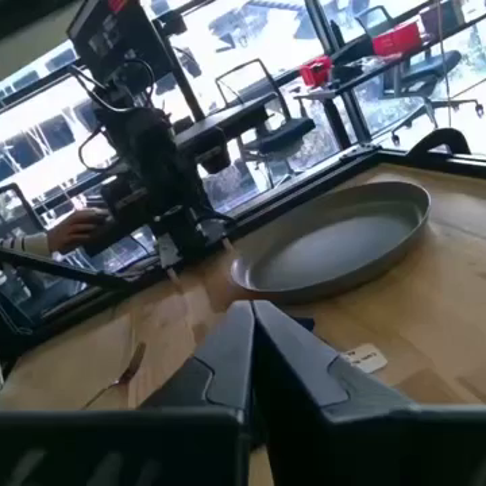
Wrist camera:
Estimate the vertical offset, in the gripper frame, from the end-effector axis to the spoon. On the wrist cam picture, the spoon is away from where the fingers aim, vertically, by 26.6cm down.
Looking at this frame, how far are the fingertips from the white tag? From the end effector fingertips to the white tag it is 28.8cm.
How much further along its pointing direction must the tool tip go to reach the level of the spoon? To be level with the spoon, the gripper must still advance 33.3cm.
